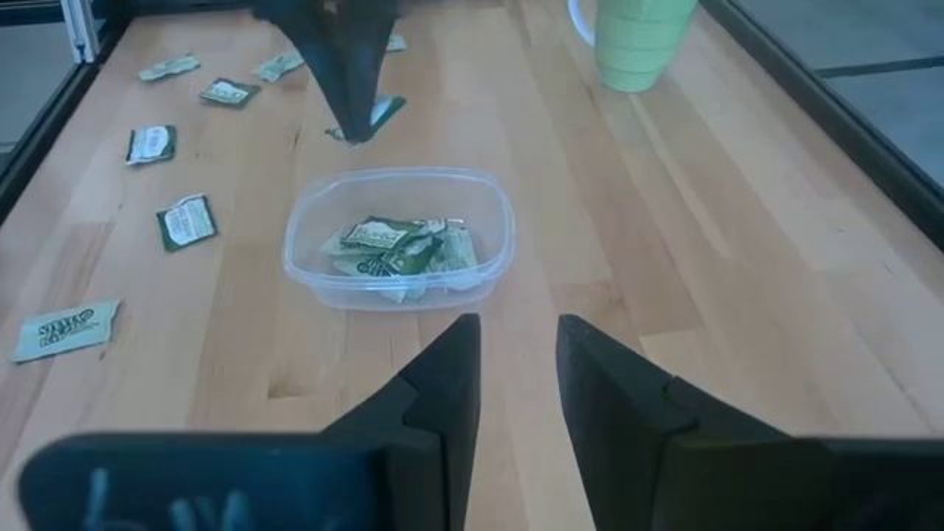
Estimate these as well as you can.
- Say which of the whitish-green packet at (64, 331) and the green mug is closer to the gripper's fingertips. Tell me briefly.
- Closer one's the whitish-green packet.
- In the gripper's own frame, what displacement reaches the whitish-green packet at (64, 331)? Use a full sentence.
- Shift 11.1 inches to the left, 3.8 inches down and 7.2 inches forward.
